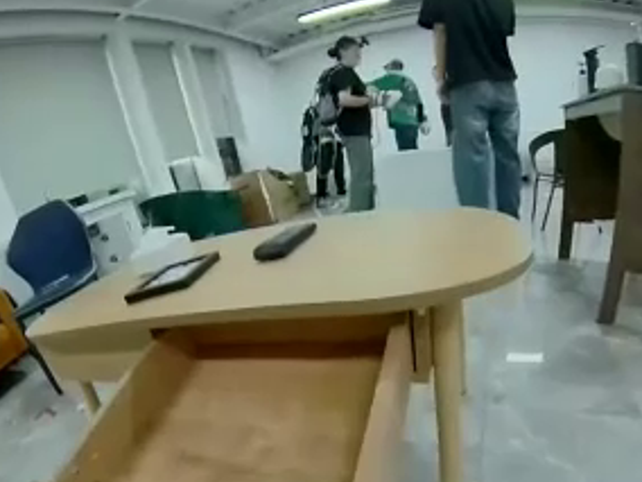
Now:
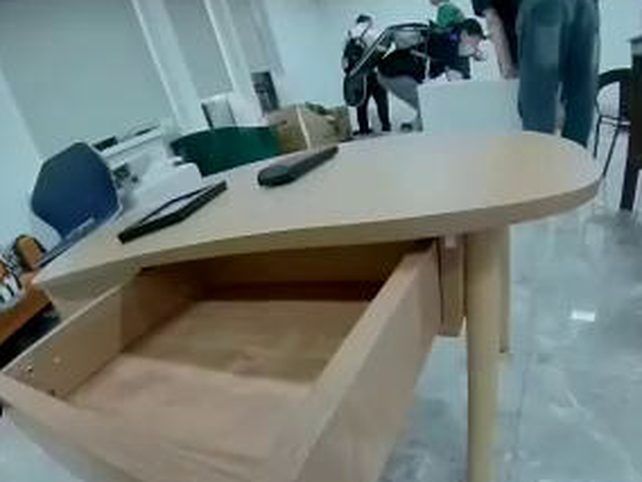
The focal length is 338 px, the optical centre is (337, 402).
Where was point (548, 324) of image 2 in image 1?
[500, 368]
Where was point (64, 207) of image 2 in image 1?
[39, 262]
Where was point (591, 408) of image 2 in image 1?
[543, 438]
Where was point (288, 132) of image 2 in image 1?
[250, 196]
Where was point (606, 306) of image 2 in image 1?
[551, 348]
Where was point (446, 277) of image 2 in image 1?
[417, 339]
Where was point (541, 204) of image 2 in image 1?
[495, 278]
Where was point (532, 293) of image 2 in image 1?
[484, 341]
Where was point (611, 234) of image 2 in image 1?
[552, 281]
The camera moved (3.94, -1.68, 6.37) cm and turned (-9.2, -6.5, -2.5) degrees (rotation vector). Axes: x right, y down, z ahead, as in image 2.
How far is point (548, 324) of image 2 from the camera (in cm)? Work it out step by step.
Match in image 1: (500, 368)
Lens distortion: too large to triangulate
Depth ≈ 75.3 cm
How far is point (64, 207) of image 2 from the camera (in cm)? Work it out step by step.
Match in image 1: (39, 262)
Lens distortion: too large to triangulate
Depth ≈ 121.3 cm
